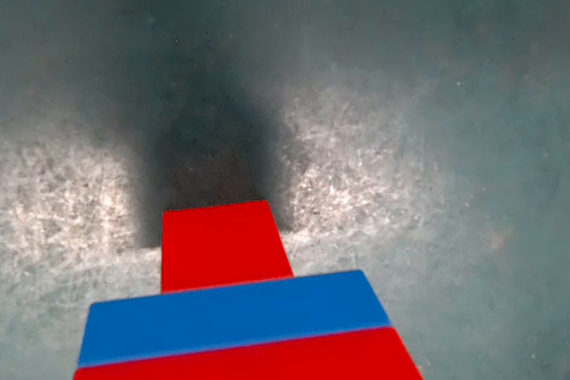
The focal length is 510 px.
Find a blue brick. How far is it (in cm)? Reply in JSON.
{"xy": [328, 304], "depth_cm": 10.0}
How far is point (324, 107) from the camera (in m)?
0.14
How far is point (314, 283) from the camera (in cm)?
10.5
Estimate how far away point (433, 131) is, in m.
0.15
